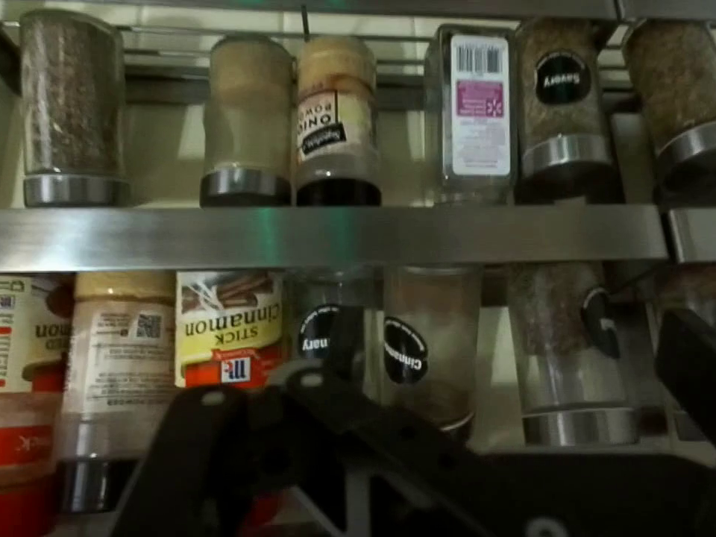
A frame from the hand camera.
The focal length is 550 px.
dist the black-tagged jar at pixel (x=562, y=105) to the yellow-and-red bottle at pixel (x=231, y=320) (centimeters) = 18.0
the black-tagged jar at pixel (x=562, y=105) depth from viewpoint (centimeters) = 25.3
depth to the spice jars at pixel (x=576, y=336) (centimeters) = 23.6
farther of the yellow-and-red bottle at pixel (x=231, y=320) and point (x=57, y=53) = point (x=57, y=53)
